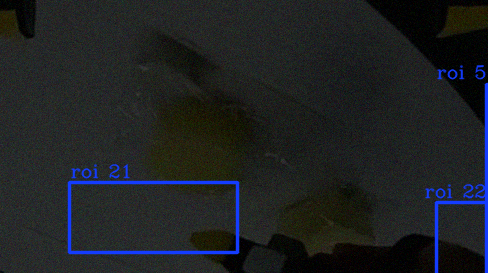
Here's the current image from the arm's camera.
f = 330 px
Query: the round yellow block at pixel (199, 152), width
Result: 2.8 in
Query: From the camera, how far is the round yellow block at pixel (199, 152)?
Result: 9.5 in
